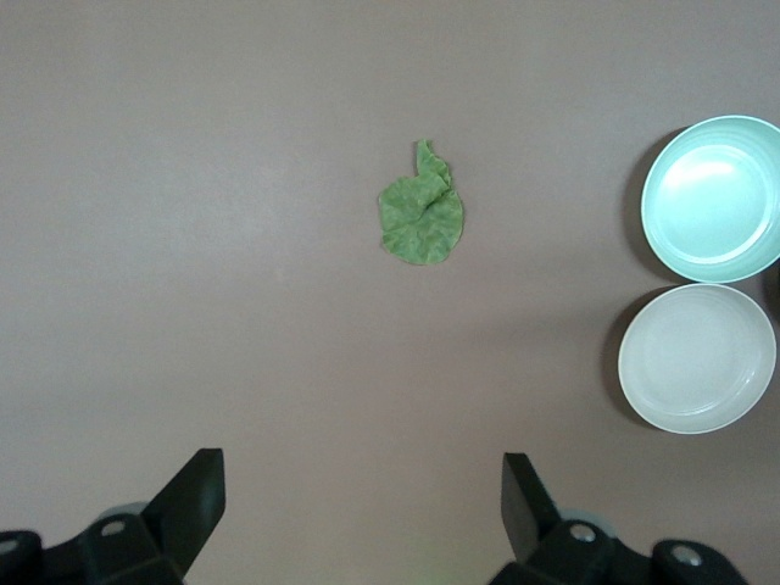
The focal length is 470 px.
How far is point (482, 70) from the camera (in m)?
0.566
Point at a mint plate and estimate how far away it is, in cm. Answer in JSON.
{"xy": [713, 199], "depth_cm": 57.9}
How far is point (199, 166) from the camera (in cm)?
58.7
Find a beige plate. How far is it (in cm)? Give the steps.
Location: (698, 358)
Opposite edges: (697, 284), (697, 433)
Apparent size = 433 - 284 = 149 px
Physical size ~ 19.6 cm
Depth = focal length * physical size / apparent size = 470 * 19.6 / 149 = 61.8 cm
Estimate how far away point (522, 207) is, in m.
0.591
